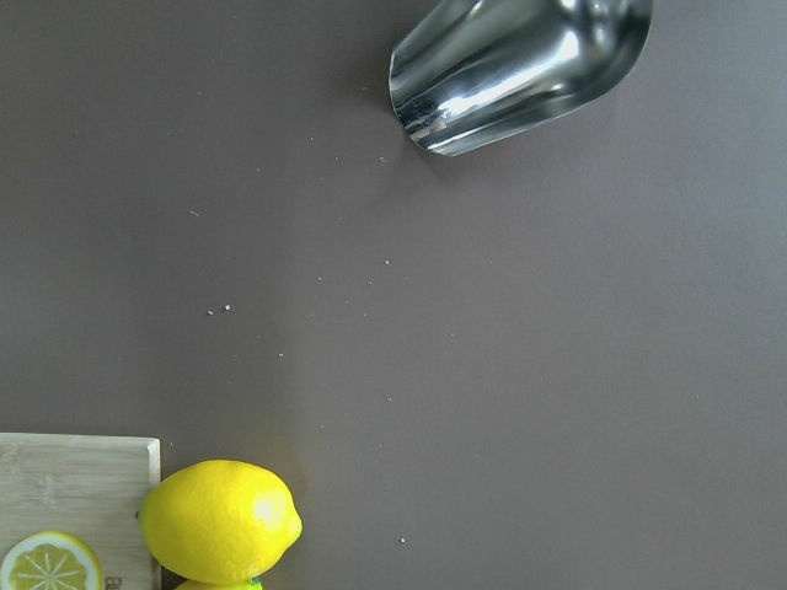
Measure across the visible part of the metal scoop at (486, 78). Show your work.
True size ≈ 13.2 cm
Edge pixels: (389, 78), (624, 78)
Size in pixels = 624 - 389 = 235 px
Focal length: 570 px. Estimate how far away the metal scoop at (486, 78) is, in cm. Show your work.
Distance from the camera = focal length × true size / size in pixels = 570 × 13.2 / 235 = 32.0 cm
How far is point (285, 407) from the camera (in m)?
0.363
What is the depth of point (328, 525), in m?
0.371
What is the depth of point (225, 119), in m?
0.345
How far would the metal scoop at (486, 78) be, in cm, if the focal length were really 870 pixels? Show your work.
Distance from the camera = focal length × true size / size in pixels = 870 × 13.2 / 235 = 48.9 cm
